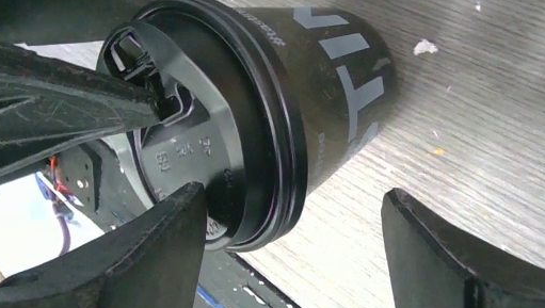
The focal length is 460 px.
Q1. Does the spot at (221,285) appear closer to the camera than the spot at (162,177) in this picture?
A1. no

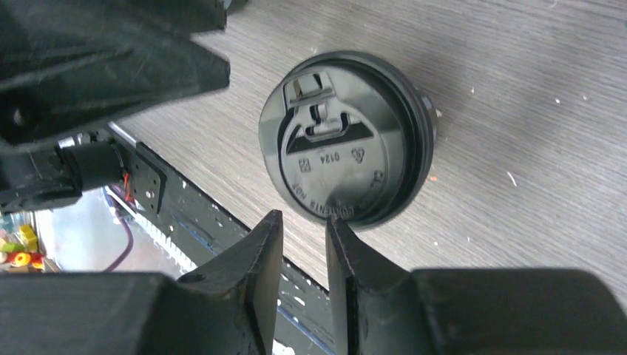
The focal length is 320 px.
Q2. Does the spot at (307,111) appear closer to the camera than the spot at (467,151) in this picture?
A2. yes

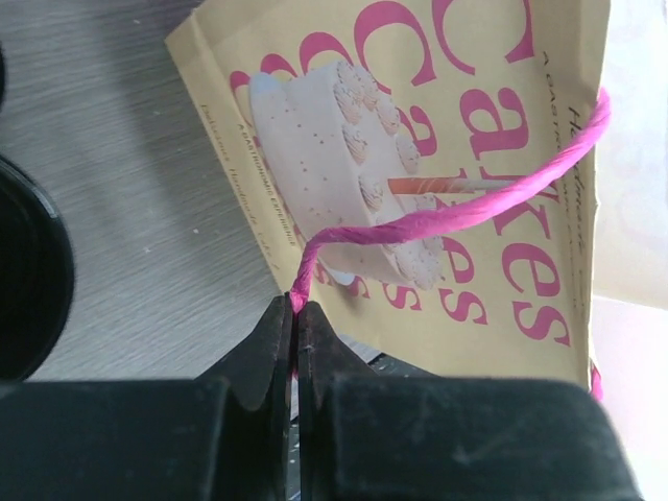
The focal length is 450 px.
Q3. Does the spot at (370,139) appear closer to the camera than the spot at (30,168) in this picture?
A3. yes

